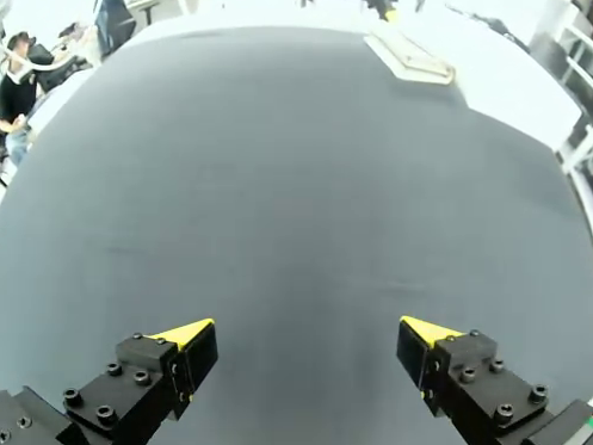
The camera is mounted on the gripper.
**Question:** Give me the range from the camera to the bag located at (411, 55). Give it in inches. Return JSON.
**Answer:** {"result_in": 14.9}

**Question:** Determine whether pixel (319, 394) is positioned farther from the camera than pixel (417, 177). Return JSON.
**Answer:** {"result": false}

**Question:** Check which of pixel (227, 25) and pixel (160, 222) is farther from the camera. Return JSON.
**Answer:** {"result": "pixel (227, 25)"}

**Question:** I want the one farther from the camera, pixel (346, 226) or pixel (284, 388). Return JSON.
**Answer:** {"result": "pixel (346, 226)"}

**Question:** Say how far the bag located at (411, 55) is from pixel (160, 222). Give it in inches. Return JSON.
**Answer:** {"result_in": 19.9}

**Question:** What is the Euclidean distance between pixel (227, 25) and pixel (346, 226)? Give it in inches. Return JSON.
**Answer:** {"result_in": 27.0}

